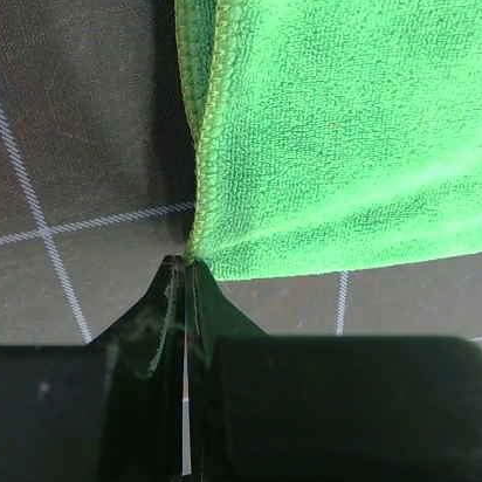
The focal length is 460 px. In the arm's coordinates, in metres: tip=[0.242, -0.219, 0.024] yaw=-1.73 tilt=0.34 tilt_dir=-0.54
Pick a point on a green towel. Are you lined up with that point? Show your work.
Green towel: at (374, 77)
Spot straight below the gripper: (179, 244)
Error right in the image ≈ 0.053 m
Error up in the image ≈ 0.060 m
Image right, in the arm's axes = (cos(yaw), sin(yaw)) = (cos(-1.73), sin(-1.73)) = (-0.159, -0.987)
Image up, in the arm's axes = (-sin(yaw), cos(yaw)) = (0.987, -0.159)
Move = error right · image right + error up · image up = 0.053 · (-0.159, -0.987) + 0.060 · (0.987, -0.159) = (0.051, -0.062) m
Target = tip + move = (0.242, -0.219) + (0.051, -0.062) = (0.293, -0.281) m
Distance to move = √(0.051² + (-0.062)²) = 0.080 m
Lined up (within 0.02 m)? 0.080 ≥ 0.02, so no
